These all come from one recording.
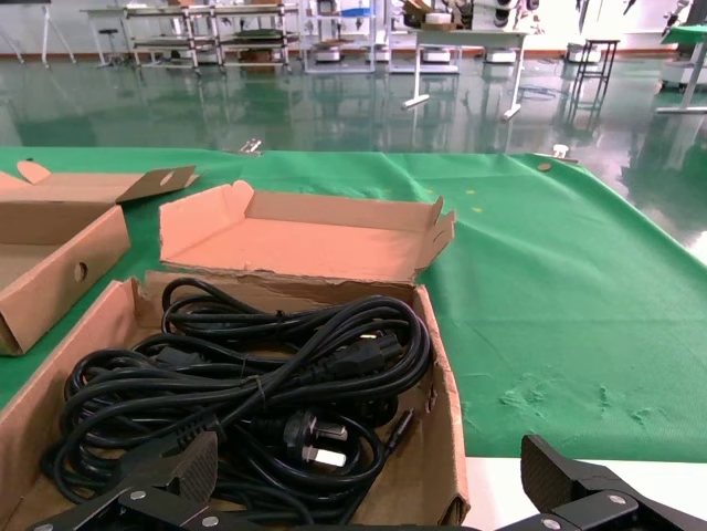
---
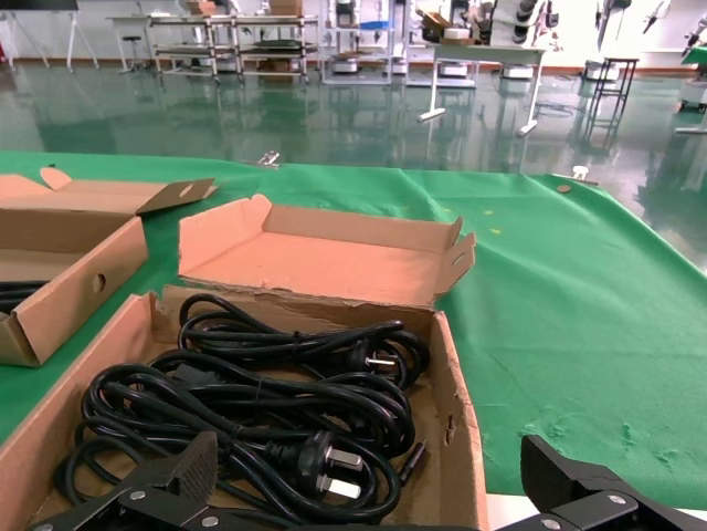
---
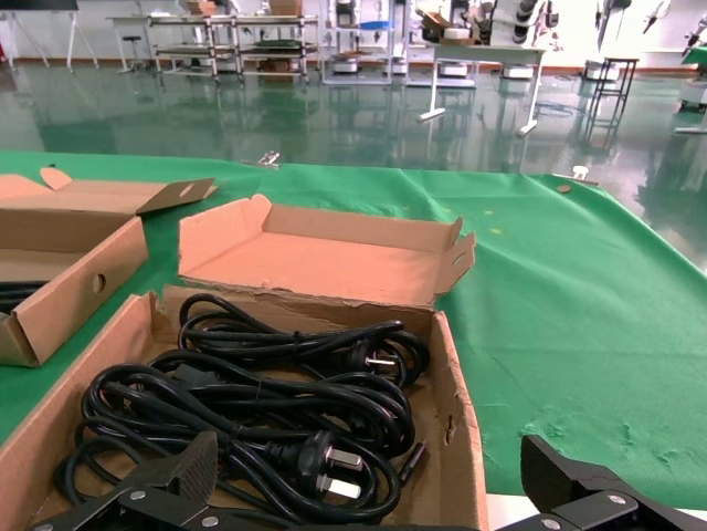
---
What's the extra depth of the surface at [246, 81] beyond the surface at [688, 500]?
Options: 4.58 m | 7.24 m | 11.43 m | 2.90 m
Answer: 4.58 m
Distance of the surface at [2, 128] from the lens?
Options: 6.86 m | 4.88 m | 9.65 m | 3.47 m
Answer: 3.47 m
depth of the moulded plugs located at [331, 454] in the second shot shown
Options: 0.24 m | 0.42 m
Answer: 0.24 m
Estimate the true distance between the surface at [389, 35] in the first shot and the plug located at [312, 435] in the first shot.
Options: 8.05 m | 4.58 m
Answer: 4.58 m
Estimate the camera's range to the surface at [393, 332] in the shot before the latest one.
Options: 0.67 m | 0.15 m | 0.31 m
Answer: 0.31 m
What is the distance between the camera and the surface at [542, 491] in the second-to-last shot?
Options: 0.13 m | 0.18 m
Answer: 0.13 m
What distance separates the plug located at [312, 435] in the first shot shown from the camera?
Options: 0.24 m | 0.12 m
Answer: 0.24 m
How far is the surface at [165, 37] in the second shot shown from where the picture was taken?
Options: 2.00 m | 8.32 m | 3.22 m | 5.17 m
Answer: 5.17 m
